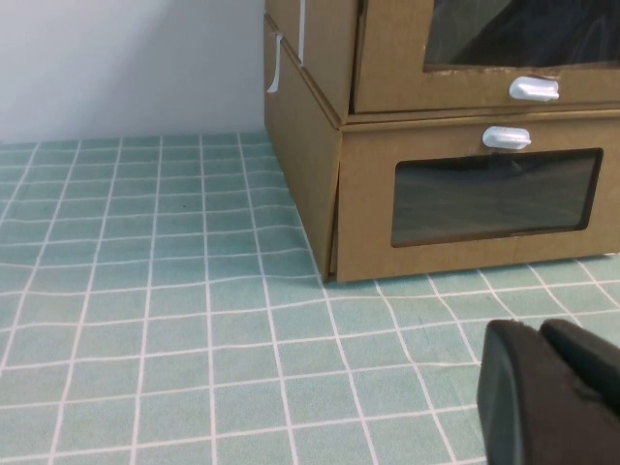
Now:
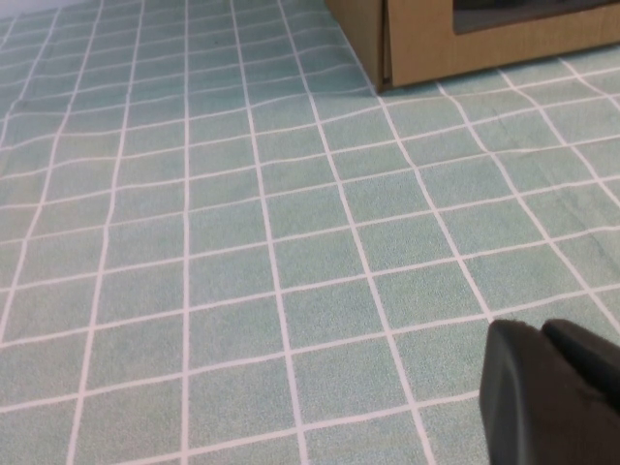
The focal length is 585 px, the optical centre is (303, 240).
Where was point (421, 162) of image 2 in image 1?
[355, 364]
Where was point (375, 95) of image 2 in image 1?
[321, 285]
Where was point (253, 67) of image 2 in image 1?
[215, 238]
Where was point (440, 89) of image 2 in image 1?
[377, 287]
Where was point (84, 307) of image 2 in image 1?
out of view
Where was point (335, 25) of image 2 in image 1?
[292, 204]
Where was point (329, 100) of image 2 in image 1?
[281, 285]
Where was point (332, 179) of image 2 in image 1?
[276, 374]
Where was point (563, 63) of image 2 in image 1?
[481, 276]
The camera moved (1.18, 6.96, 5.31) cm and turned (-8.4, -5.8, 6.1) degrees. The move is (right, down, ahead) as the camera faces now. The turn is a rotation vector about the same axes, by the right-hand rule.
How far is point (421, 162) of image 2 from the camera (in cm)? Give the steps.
In image 1: (355, 364)
Lens distortion: small
Corrected for the turn = (355, 364) rotated by (8.4, 5.8, -6.1) degrees = (422, 268)
Shift in y = 268 − 162 = 106 px
Pixels from centre = 268 − 240 = 28 px
Depth = (focal length × move down − pixels from centre × move ahead) ÷ shift = (585 × 6.96 − 28 × 5.31) ÷ 106 = (4071.6 − 148.68) ÷ 106 = 3922.92 ÷ 106 = 37.0 cm
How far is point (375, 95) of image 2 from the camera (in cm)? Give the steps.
In image 1: (321, 285)
Lens distortion: small
Corrected for the turn = (321, 285) rotated by (8.4, 5.8, -6.1) degrees = (381, 194)
Shift in y = 194 − 95 = 99 px
Pixels from centre = 194 − 240 = -46 px
Depth = (focal length × move down − pixels from centre × move ahead) ÷ shift = (585 × 6.96 − (-46) × 5.31) ÷ 99 = (4071.6 − (-244.26)) ÷ 99 = 4315.86 ÷ 99 = 43.6 cm
